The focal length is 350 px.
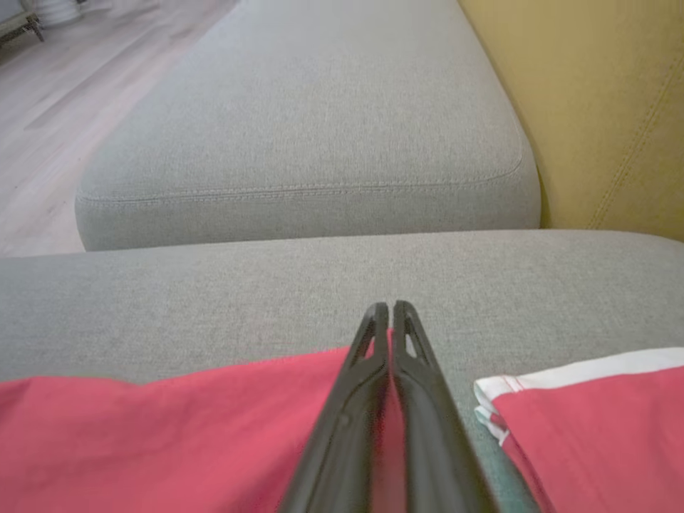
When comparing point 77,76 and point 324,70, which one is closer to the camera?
point 324,70

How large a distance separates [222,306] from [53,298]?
0.415 feet

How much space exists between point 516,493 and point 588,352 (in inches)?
3.42

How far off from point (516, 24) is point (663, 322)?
475mm

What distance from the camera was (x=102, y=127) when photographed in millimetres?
1352

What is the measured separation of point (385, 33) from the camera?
0.572m

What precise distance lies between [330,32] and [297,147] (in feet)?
1.036

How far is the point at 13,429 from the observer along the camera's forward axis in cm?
17.7

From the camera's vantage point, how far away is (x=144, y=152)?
427mm

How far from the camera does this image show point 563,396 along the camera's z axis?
5.15 inches

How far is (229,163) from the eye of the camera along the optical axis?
39.5cm

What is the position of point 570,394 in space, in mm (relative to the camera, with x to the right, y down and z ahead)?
(95, 57, 131)

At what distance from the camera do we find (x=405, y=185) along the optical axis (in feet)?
1.169

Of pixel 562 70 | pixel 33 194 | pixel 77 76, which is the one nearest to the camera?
pixel 562 70

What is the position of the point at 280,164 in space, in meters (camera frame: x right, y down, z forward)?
(-0.062, -0.094, 0.383)

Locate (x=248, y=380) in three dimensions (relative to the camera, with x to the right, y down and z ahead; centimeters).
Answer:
(-4.7, 6.3, 18.0)

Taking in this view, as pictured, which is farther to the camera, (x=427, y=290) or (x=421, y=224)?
(x=421, y=224)

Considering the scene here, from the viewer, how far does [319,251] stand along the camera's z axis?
268mm

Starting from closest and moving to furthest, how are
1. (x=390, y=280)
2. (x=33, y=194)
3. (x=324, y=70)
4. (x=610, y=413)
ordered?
(x=610, y=413) < (x=390, y=280) < (x=324, y=70) < (x=33, y=194)

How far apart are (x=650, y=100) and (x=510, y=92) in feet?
0.892

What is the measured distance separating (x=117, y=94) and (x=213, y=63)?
1273 mm

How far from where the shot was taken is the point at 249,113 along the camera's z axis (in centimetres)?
43.6

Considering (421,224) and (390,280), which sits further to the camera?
(421,224)
